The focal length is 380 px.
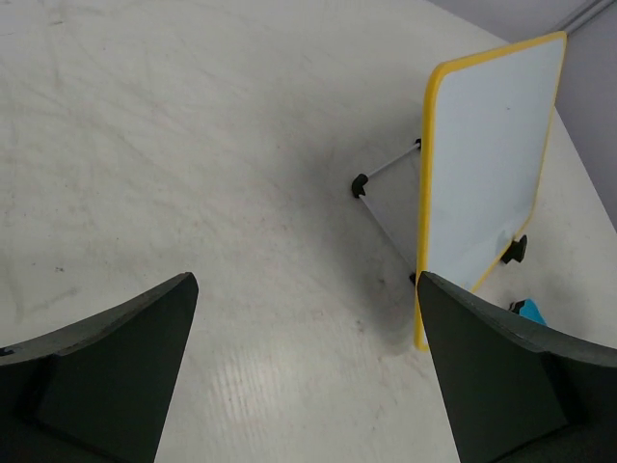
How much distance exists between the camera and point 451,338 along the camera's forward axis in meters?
0.12

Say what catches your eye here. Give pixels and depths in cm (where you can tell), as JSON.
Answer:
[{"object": "board", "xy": [490, 159], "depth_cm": 29.8}, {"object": "thin wire stand leg", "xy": [393, 162]}]

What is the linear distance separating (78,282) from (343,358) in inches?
7.30

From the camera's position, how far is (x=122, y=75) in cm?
27.9

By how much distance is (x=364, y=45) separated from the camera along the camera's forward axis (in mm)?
471

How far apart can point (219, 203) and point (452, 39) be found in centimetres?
54.8

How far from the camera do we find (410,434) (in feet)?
0.95

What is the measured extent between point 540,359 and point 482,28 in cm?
83.2

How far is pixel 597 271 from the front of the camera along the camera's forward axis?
1.929 feet

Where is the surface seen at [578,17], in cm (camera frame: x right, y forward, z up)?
(54.7, 76.6, 44.9)

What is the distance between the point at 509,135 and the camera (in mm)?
322

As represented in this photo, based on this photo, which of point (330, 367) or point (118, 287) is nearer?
point (118, 287)

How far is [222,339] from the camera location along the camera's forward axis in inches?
9.62

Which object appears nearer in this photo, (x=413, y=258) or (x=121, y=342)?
(x=121, y=342)

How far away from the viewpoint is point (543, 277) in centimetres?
49.3

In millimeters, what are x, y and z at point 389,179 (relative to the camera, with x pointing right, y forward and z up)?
(83, 398, 61)

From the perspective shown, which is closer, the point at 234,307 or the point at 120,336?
the point at 120,336

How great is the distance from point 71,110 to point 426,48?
493 millimetres
